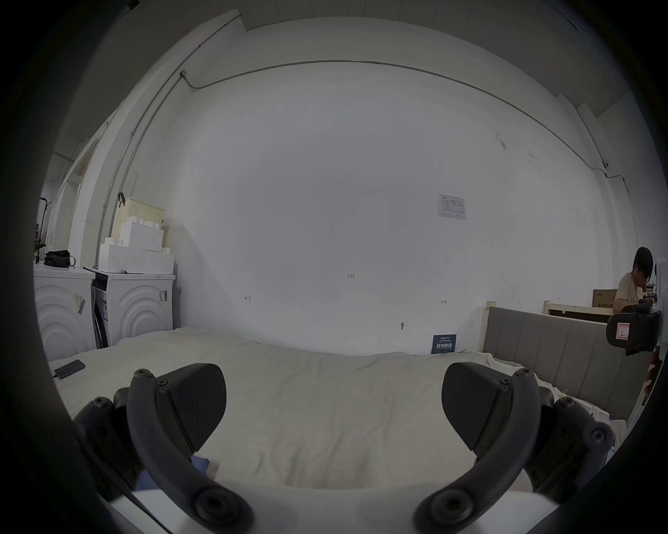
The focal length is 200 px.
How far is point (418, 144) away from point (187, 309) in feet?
6.948

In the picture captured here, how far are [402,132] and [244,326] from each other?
1.779 meters

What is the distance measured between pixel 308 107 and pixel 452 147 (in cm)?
118.6

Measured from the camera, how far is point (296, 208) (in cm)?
120.2

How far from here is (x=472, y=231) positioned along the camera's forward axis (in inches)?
44.58

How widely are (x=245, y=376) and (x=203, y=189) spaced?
1390mm

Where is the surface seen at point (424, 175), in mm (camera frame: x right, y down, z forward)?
(615, -635, 1171)

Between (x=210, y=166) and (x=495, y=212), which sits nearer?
(x=495, y=212)

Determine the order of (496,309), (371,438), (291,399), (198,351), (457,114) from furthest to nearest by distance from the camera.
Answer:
(457,114) > (496,309) > (198,351) > (291,399) > (371,438)

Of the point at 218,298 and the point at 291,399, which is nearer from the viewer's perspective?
the point at 291,399

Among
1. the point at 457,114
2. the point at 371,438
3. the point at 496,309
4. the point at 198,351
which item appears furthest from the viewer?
the point at 457,114

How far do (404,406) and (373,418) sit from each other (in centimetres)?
12.6

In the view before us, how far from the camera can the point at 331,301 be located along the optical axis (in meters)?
1.154

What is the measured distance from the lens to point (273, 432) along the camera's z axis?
1.260 ft

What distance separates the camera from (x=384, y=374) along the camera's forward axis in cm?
79.9

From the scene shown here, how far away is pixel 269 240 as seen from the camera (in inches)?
47.21

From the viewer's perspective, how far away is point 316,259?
3.859 feet

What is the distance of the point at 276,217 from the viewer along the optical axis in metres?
1.206

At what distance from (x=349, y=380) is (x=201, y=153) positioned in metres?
2.006

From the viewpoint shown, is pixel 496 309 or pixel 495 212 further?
pixel 495 212

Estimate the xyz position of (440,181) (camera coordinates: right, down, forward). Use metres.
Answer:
(0.735, -0.602, 1.163)

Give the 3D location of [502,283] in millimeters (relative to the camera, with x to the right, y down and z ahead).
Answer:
(1222, 118, 1094)

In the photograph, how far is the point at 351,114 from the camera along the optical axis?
1.224 meters
